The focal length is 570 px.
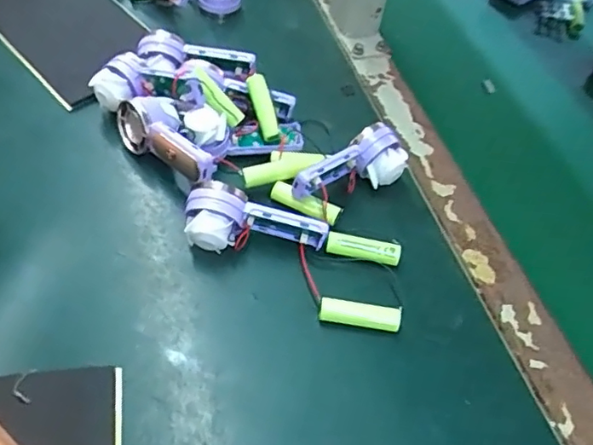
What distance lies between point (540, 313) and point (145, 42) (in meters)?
0.361

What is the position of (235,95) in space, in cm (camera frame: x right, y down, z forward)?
(-4.9, -10.2, 45.5)

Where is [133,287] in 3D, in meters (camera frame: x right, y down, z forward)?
(-0.104, 0.042, 0.363)

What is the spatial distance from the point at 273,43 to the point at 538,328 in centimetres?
35.3

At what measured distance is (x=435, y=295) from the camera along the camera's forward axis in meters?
0.379

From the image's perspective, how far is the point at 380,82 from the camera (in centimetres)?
51.2

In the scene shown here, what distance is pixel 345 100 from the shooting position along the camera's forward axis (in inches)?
19.46

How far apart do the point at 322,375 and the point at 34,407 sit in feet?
0.524

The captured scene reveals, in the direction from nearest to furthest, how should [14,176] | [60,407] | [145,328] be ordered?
[60,407]
[145,328]
[14,176]

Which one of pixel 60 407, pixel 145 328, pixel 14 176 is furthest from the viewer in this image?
pixel 14 176

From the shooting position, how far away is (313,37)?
55.8 centimetres

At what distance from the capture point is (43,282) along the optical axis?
35.6cm

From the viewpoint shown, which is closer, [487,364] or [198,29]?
[487,364]

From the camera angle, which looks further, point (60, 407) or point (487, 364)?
point (487, 364)

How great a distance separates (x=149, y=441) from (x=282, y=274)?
12.9 centimetres

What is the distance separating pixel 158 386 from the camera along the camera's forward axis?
1.057 ft

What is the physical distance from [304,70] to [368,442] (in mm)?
335

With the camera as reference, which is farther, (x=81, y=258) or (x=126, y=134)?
(x=126, y=134)

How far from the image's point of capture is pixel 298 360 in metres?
0.346

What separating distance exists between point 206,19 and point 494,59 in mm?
322

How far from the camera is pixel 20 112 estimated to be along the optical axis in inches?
18.08

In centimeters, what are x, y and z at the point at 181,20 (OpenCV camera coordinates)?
(-11.3, -19.9, 56.3)

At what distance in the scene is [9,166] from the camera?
1.385 ft
